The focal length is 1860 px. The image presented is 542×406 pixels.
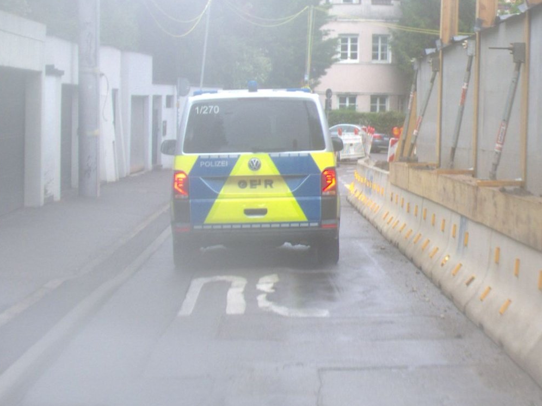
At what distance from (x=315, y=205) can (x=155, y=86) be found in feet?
115

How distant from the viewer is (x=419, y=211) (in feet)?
80.0

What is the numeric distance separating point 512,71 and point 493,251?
329 cm

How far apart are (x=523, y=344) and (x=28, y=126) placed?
18880mm

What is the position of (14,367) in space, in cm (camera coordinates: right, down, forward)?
(-147, 94, 1072)

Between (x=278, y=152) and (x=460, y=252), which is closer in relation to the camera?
(x=460, y=252)

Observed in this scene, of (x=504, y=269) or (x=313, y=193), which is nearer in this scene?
(x=504, y=269)

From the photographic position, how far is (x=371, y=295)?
15.9 m

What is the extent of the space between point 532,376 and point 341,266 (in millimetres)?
8532

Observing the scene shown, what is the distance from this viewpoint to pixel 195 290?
16720 millimetres

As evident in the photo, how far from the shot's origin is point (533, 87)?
16395 millimetres

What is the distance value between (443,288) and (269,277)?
6.19ft

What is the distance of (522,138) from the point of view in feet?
52.7

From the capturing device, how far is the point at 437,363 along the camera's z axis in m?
11.7

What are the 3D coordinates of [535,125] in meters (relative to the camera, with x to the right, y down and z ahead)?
(2.35, -0.68, 16.54)

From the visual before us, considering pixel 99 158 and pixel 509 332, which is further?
pixel 99 158

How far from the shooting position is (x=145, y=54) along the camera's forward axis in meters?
51.6

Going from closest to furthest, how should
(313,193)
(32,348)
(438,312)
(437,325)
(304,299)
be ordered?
1. (32,348)
2. (437,325)
3. (438,312)
4. (304,299)
5. (313,193)

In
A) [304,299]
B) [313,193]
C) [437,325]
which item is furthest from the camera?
[313,193]

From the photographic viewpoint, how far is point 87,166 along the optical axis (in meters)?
40.9

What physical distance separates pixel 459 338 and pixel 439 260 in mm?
6740

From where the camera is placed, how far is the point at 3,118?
26.1m

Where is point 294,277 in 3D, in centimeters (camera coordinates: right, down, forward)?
(22, 69, 1750)
